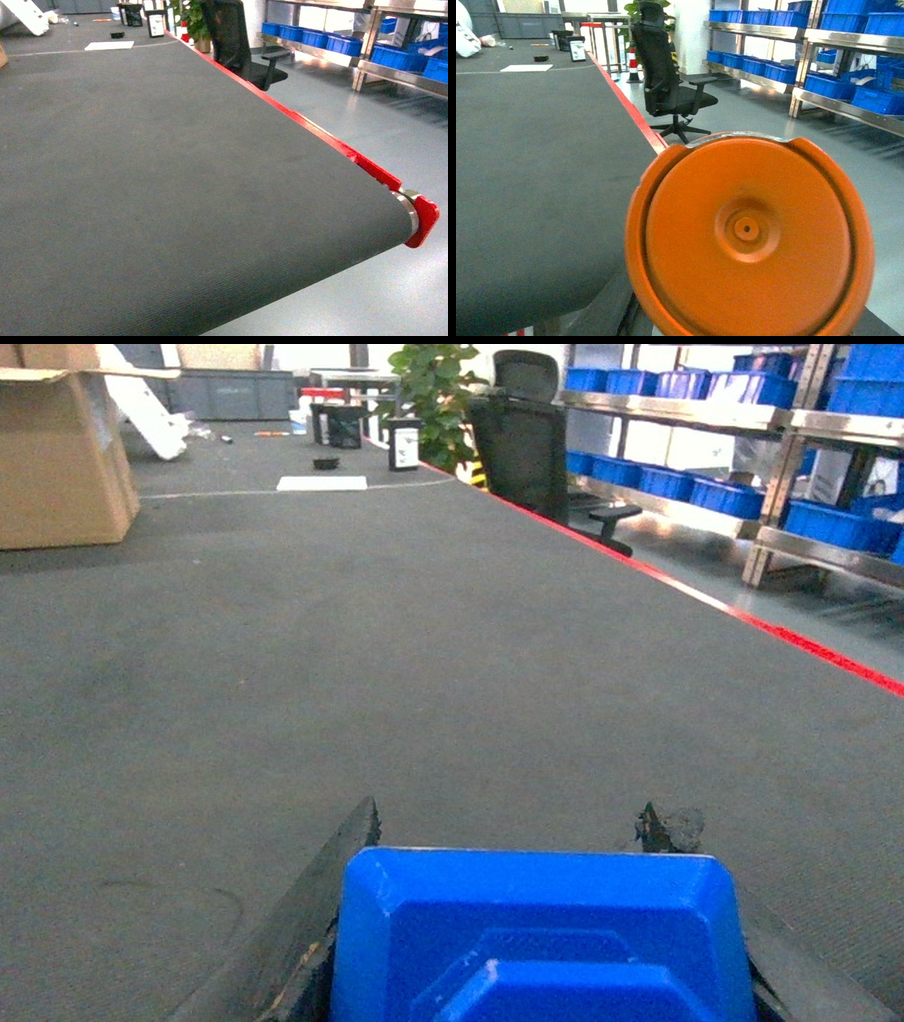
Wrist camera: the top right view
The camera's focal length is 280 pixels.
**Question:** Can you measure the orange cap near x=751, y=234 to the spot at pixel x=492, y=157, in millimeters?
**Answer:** Close to 699 mm.

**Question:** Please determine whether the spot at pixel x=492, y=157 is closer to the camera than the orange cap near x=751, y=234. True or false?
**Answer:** false

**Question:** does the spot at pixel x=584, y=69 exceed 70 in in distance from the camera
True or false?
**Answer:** false

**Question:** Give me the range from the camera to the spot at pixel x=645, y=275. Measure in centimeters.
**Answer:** Roughly 6.7 cm from the viewpoint.

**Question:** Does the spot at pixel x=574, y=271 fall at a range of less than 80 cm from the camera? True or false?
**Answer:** true

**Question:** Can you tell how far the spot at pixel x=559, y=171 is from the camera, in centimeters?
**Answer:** About 56.5 cm from the camera.

